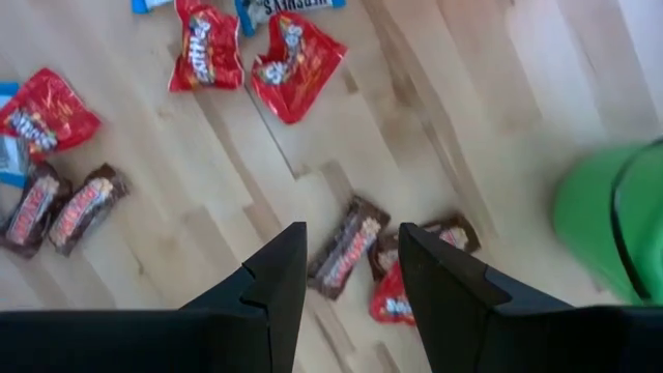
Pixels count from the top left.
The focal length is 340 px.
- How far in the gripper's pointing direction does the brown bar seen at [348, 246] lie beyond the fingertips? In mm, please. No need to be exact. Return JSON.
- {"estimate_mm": 162}
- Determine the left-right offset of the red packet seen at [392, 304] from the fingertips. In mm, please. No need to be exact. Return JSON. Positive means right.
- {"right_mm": 47}
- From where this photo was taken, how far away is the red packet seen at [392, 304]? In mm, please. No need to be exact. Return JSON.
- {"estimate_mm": 315}
